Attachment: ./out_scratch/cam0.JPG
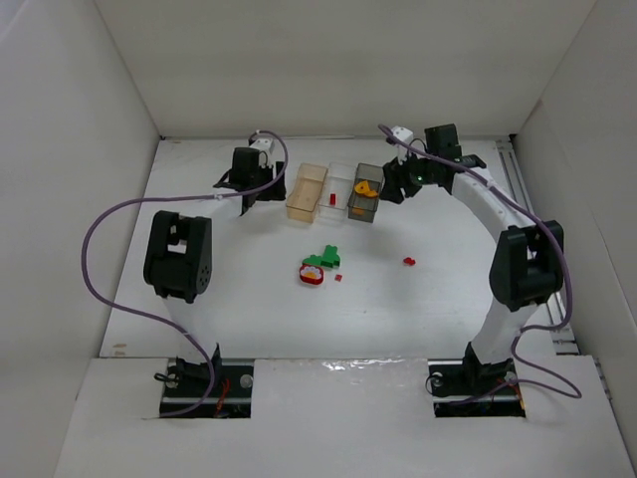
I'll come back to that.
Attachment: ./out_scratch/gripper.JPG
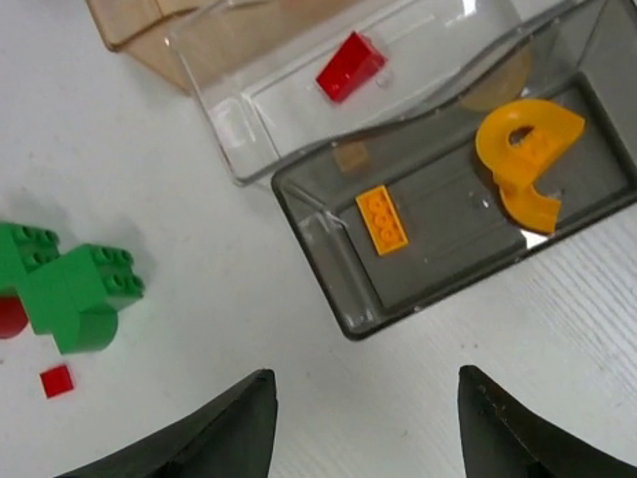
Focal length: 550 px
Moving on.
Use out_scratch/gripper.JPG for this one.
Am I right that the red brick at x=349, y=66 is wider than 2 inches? Nope.
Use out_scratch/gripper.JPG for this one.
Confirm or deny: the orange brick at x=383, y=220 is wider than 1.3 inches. Nope.
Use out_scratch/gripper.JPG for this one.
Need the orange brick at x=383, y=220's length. Approximately 1.3 inches.
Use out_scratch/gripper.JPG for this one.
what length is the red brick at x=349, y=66 Approximately 1.3 inches.
